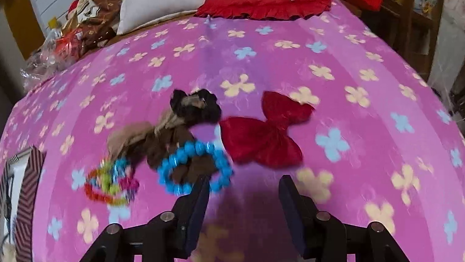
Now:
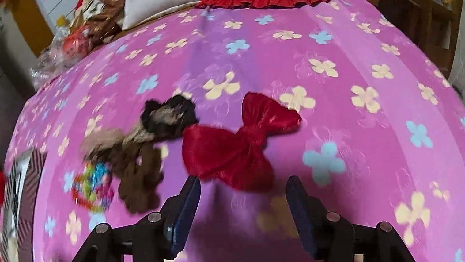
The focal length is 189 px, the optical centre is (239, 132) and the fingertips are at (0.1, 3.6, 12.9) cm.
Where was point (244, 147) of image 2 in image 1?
[274, 133]
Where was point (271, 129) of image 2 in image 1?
[291, 119]
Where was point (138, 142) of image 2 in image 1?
[170, 127]
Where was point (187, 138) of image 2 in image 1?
[224, 126]
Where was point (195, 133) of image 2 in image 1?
[230, 122]
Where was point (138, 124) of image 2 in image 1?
[168, 111]
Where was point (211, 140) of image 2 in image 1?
[246, 127]
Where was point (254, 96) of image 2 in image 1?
[271, 94]
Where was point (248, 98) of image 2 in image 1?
[266, 95]
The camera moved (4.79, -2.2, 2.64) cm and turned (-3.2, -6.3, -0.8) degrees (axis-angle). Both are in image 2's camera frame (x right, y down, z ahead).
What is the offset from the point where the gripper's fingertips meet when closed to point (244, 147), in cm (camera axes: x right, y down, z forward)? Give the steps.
In image 1: (274, 133)
Lens distortion: small
Corrected for the turn = (274, 133) rotated by (3.2, 6.3, 0.8) degrees = (296, 123)
Parallax in x = 296 - 244 = 52 px
Pixels from centre = 296 - 239 = 57 px
Depth = (focal length · move right - pixels from centre · move ahead) / parallax = (189 · 4.79 - 57 · 2.64) / 52 = (905.31 - 150.48) / 52 = 754.83 / 52 = 14.5 cm
Right of the camera = (x - centre x) · depth / focal length = (244 - 239) · 14.5 / 189 = 0.4 cm
Down from the camera = (y - centre y) · depth / focal length = (147 - 132) · 14.5 / 189 = 1.2 cm
From the fingertips = (right, down, depth) - fingertips = (0.4, 1.2, 14.5) - (0.1, 3.6, 12.9) = (0.3, -2.4, 1.6) cm
If I closed now, would that point be between the fingertips? no
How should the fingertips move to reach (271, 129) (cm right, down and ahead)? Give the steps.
In image 1: (291, 119)
Lens distortion: small
Corrected for the turn = (291, 119) rotated by (3.2, 6.3, 0.8) degrees = (315, 109)
Parallax in x = 315 - 271 = 44 px
Pixels from centre = 315 - 239 = 76 px
Depth = (focal length · move right - pixels from centre · move ahead) / parallax = (189 · 4.79 - 76 · 2.64) / 44 = (905.31 - 200.64) / 44 = 704.67 / 44 = 16.0 cm
Right of the camera = (x - centre x) · depth / focal length = (271 - 239) · 16.0 / 189 = 2.7 cm
Down from the camera = (y - centre y) · depth / focal length = (129 - 132) · 16.0 / 189 = -0.3 cm
From the fingertips = (right, down, depth) - fingertips = (2.7, -0.3, 16.0) - (0.1, 3.6, 12.9) = (2.6, -3.9, 3.1) cm
If I closed now, would that point be between the fingertips? no
